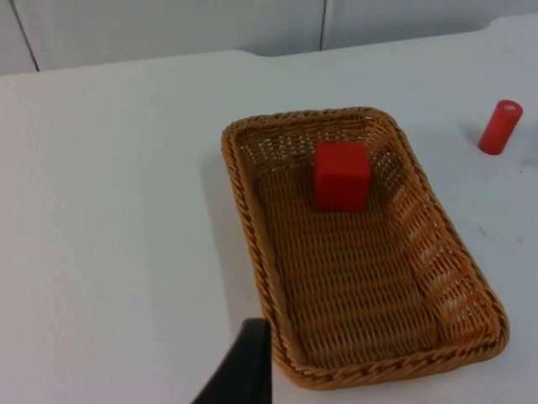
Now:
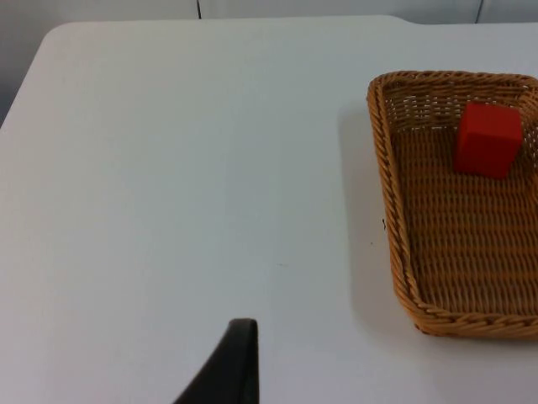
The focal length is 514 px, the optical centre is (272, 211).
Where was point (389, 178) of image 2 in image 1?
[253, 234]
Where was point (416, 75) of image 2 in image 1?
[266, 119]
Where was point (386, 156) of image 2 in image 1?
[247, 211]
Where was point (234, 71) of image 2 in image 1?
[82, 127]
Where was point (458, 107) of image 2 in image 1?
[311, 144]
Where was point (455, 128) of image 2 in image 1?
[312, 164]
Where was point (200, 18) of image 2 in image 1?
[37, 70]
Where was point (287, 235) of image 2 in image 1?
[160, 306]
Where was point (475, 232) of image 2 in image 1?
[343, 270]
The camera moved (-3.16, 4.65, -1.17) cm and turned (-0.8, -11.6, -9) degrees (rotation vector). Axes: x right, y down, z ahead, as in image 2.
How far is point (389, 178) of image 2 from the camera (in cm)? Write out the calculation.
Same point in image 1: (253, 234)
Lens distortion: small
With the camera's turn undone = (253, 234) rotated by (0.8, 11.6, 9) degrees = (355, 232)
Parallax in y = 232 − 178 = 54 px
Pixels from centre = 232 − 211 = 21 px
Depth = (focal length × move down − pixels from centre × move ahead) ÷ parallax = (514 × 4.65 − 21 × (-1.17)) ÷ 54 = (2390.1 − (-24.57)) ÷ 54 = 2414.67 ÷ 54 = 44.7 cm
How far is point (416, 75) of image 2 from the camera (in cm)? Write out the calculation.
Same point in image 1: (266, 119)
Lens distortion: small
With the camera's turn undone = (266, 119) rotated by (0.8, 11.6, 9) degrees = (387, 118)
Parallax in y = 118 − 75 = 43 px
Pixels from centre = 118 − 211 = -93 px
Depth = (focal length × move down − pixels from centre × move ahead) ÷ parallax = (514 × 4.65 − (-93) × (-1.17)) ÷ 43 = (2390.1 − 108.81) ÷ 43 = 2281.29 ÷ 43 = 53.1 cm
